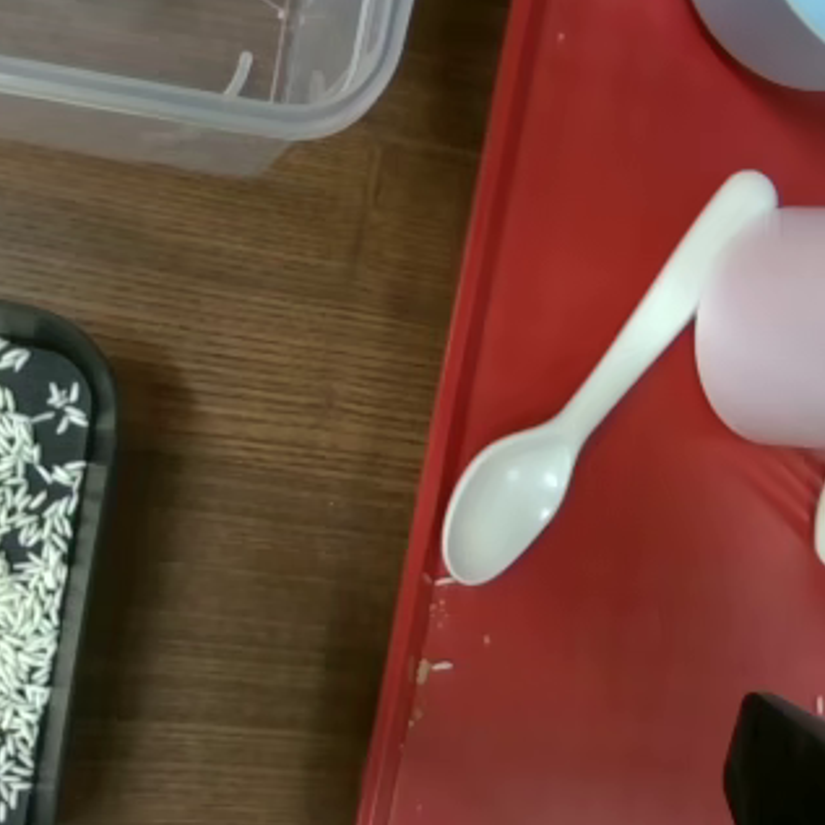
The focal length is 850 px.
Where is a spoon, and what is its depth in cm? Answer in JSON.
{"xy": [513, 485], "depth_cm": 26.2}
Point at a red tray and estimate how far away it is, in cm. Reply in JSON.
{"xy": [670, 607], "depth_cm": 28.3}
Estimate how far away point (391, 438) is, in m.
0.26
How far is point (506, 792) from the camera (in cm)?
27.8
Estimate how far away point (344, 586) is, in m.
0.27
